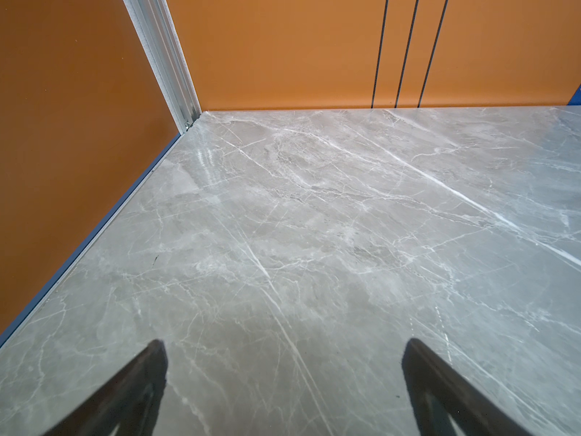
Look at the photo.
foreground pick, the orange back wall @ (x=286, y=53) vs the surface at (x=296, y=415)	the surface at (x=296, y=415)
depth at the aluminium post	15.6 in
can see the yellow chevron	false
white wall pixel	no white wall visible
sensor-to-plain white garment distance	not in this picture
depth of the surface at (x=481, y=309)	6.7 in
